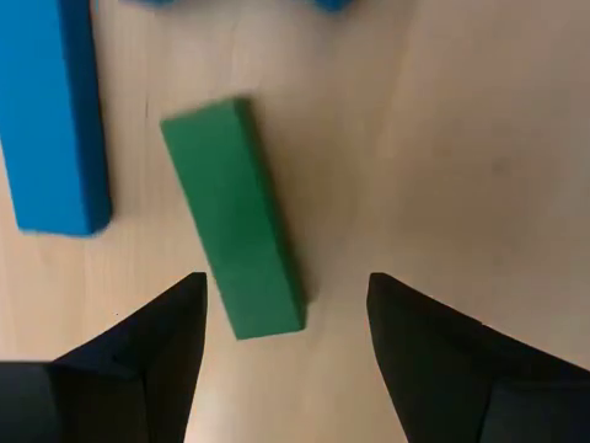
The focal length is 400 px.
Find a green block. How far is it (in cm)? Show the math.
Location: (235, 215)
Endpoints: (203, 106), (268, 334)
Apparent size = √((268 - 203)² + (334 - 106)²) = 237 px
Physical size ≈ 7.4 cm
Depth = focal length × physical size / apparent size = 400 × 7.4 / 237 = 12.5 cm
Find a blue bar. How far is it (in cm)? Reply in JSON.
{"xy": [44, 117], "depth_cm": 11.8}
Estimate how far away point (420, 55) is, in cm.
10.5
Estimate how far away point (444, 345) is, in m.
0.070
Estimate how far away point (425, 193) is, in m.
0.117
